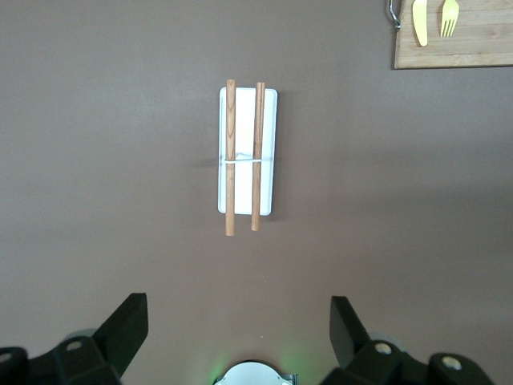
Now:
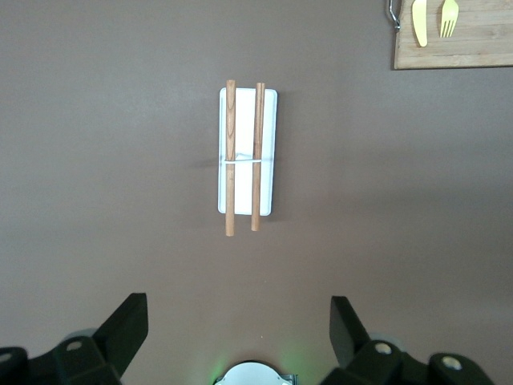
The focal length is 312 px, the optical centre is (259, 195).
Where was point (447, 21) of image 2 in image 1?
[448, 20]
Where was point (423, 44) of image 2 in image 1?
[423, 43]
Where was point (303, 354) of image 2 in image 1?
[303, 354]
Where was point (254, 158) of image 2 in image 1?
[254, 158]
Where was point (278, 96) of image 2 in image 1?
[278, 96]
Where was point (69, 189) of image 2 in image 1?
[69, 189]
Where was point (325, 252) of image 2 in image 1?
[325, 252]
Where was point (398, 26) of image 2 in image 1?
[399, 25]
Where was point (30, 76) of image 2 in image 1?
[29, 76]
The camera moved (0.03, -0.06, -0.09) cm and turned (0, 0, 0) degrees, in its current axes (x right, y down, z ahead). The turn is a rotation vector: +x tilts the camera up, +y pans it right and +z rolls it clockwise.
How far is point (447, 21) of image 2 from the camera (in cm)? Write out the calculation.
In image 1: (448, 20)
Lens distortion: small
Without the rotation = (448, 20) rotated by (0, 0, 0) degrees = (448, 20)
Shift in x = 448 - 447 = 1 px, too small to triangulate
Depth by eye ≈ 51.9 cm
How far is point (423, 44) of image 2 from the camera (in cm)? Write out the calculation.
In image 1: (423, 43)
Lens distortion: small
Without the rotation = (423, 43) rotated by (0, 0, 0) degrees = (423, 43)
Shift in y = 43 - 44 = -1 px, too small to triangulate
Depth by eye ≈ 53.2 cm
